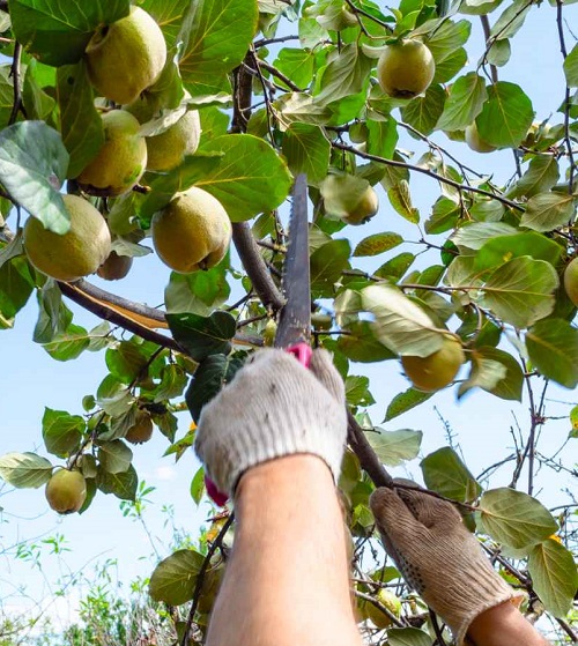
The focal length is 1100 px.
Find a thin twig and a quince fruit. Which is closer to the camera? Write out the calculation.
Thin twig: pixel (429, 173), depth ≈ 144.1 cm
Quince fruit: pixel (126, 57), depth ≈ 85.4 cm
Compare the depths: 85.4 < 144.1
Answer: quince fruit
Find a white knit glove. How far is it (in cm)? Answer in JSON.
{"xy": [439, 557], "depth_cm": 120.7}
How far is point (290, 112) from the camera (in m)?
1.37
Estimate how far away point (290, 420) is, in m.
0.87
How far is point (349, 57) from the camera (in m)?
1.35
